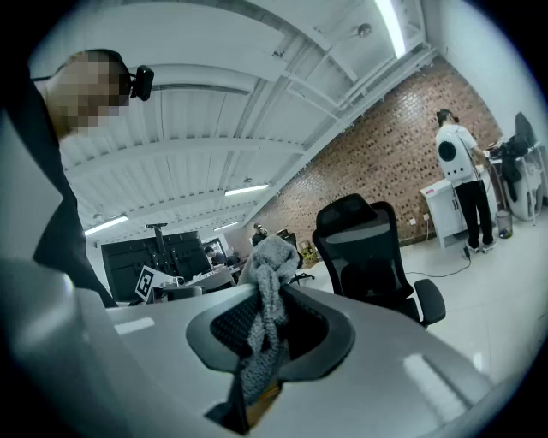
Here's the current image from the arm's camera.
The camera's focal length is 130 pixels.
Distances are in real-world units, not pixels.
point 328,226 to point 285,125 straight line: 7.3 ft
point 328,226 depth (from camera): 2.4 ft
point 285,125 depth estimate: 6.8 ft
